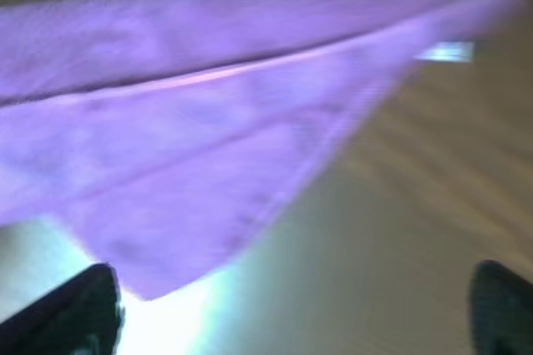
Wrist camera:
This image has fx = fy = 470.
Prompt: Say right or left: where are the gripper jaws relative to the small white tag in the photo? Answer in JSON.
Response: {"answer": "left"}

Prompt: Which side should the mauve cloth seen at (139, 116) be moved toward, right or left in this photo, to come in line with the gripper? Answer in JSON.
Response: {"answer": "right"}

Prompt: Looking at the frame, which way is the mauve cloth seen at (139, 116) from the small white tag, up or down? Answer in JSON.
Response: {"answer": "down"}

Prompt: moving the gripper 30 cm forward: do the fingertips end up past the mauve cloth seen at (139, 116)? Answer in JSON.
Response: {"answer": true}

